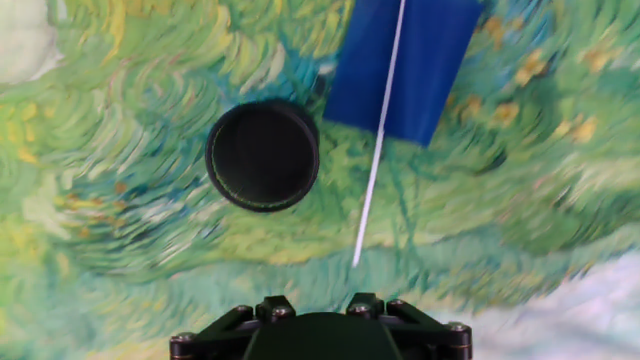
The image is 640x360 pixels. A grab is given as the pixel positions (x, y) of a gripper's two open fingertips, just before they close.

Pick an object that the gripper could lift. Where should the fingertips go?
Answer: [[190, 139], [251, 144]]

